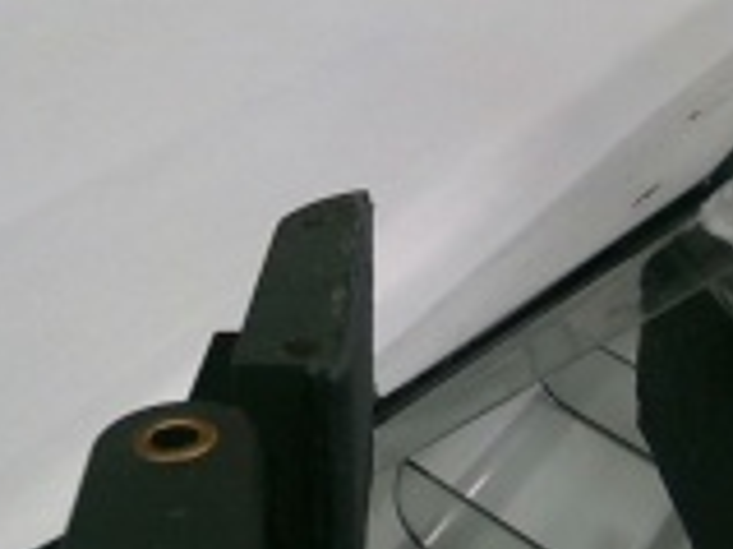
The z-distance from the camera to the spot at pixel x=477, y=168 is 34.4 centimeters.
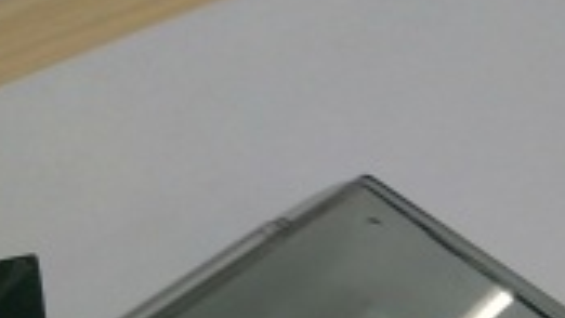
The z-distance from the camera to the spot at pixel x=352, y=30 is 34.1 centimeters.
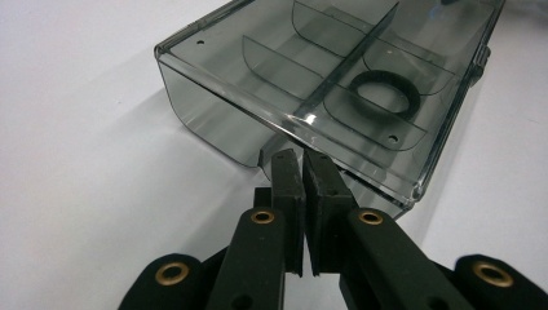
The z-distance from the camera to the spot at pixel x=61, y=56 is 18.7 centimeters.
